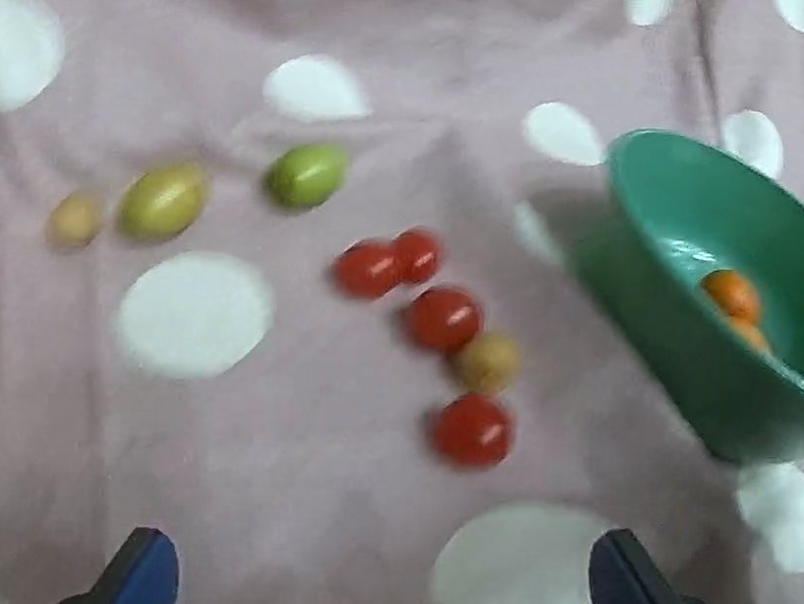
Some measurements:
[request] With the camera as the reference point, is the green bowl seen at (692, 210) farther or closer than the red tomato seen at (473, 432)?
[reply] farther
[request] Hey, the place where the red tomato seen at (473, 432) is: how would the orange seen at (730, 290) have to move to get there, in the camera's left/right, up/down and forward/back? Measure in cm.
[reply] 16.2 cm left, 7.0 cm down, 7.4 cm back
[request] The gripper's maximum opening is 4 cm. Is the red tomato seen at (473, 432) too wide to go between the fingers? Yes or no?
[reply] no
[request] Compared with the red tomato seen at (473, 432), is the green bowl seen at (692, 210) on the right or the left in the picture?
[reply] right
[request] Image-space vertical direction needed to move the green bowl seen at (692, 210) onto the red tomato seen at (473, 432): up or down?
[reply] down
